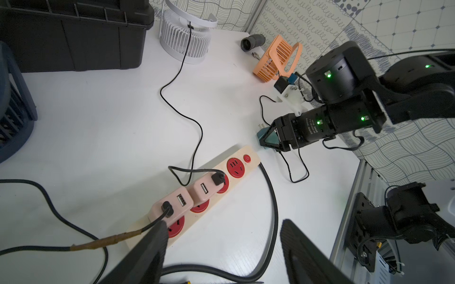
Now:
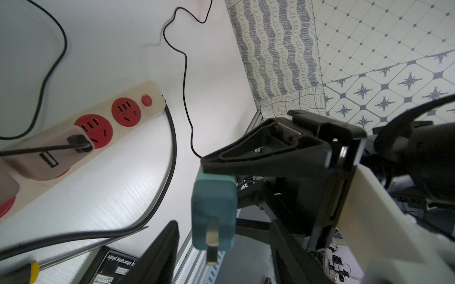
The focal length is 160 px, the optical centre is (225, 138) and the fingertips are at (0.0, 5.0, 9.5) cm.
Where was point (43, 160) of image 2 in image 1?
[202, 188]
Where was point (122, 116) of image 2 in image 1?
[233, 170]
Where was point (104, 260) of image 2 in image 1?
out of view
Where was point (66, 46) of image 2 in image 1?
[202, 134]
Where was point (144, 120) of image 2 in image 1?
[247, 172]
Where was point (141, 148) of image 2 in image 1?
[247, 199]
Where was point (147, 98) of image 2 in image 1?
[246, 156]
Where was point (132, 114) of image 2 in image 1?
[239, 168]
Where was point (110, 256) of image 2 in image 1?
out of view
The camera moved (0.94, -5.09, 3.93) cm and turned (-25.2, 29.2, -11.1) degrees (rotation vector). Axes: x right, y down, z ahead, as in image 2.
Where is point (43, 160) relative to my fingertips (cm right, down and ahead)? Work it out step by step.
In image 1: (202, 188)
Lens distortion: small
Corrected for the turn = (202, 188) rotated by (25.2, -29.2, 11.1) degrees = (100, 102)
Disparity in y = 102 - 160 = -58 px
Pixels from centre = 102 - 138 = -36 px
Depth = (focal length * move down - pixels from centre * move ahead) / disparity = (160 * (-5.09) - (-36) * 3.93) / (-58) = (-814.4 - (-141.48)) / (-58) = -672.92 / (-58) = 11.6 cm
Right of the camera = (x - centre x) * depth / focal length = (43 - 225) * 11.6 / 160 = -13.2 cm
Down from the camera = (y - centre y) * depth / focal length = (160 - 138) * 11.6 / 160 = 1.6 cm
From the fingertips = (right, down, depth) - fingertips = (-13.2, 1.6, 11.6) - (0.0, 5.0, 9.5) = (-13.2, -3.4, 2.1) cm
If I closed now, would that point be between the fingertips? no
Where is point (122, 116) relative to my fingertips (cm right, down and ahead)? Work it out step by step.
In image 1: (233, 170)
Lens distortion: small, but non-square pixels can throw off triangulation
Estimated depth ≈ 19.8 cm
Right of the camera = (x - centre x) * depth / focal length = (122 - 225) * 19.8 / 160 = -12.7 cm
Down from the camera = (y - centre y) * depth / focal length = (116 - 138) * 19.8 / 160 = -2.7 cm
From the fingertips = (right, down, depth) - fingertips = (-12.7, -2.7, 19.8) - (0.0, 5.0, 9.5) = (-12.7, -7.7, 10.3) cm
If I closed now, would that point be between the fingertips? no
